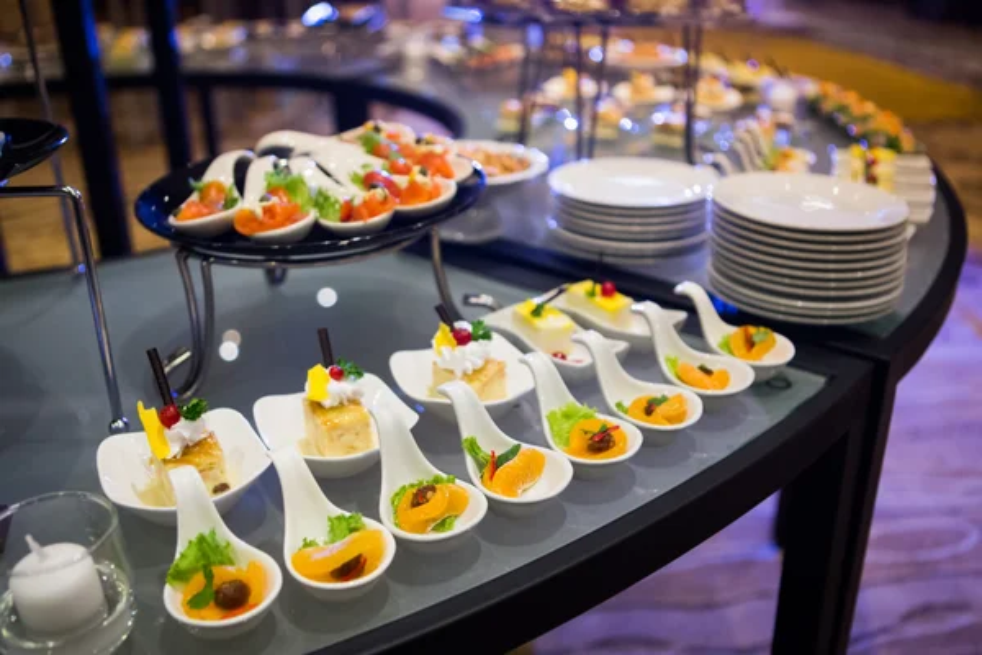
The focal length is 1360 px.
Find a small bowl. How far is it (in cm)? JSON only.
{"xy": [138, 451], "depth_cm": 98.2}
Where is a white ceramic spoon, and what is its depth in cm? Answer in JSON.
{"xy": [243, 552], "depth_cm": 87.3}
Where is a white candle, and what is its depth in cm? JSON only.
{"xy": [56, 588], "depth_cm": 81.3}
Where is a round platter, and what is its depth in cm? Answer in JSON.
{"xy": [290, 252], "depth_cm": 106.0}
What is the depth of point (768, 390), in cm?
110.0
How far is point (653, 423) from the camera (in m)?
1.02
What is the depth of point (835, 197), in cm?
129.7
